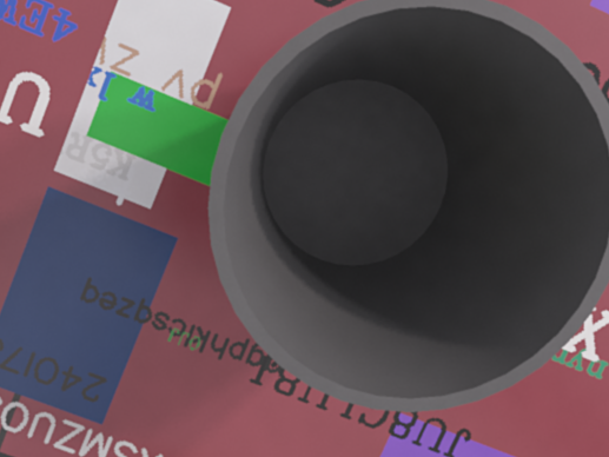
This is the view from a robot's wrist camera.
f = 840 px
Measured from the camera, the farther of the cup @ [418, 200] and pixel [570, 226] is the cup @ [418, 200].
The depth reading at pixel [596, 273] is 177 mm.
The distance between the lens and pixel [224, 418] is 256 mm.
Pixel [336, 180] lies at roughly 244 mm from the camera.
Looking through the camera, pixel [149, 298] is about 247 mm away.
